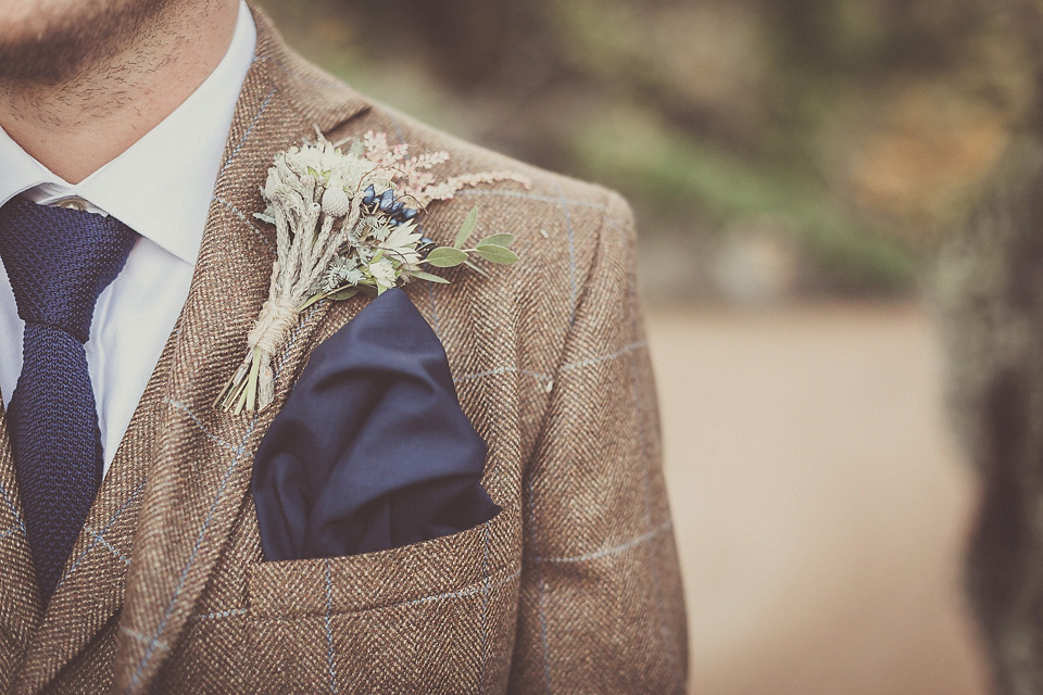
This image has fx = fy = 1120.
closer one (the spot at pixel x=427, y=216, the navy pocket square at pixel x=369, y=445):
The navy pocket square at pixel x=369, y=445.
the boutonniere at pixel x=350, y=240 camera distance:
44 centimetres.
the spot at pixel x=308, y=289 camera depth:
44 centimetres.
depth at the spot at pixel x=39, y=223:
46 centimetres.
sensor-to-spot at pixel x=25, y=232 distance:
45 centimetres.
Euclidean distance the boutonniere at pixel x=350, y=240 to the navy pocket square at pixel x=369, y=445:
9 centimetres.
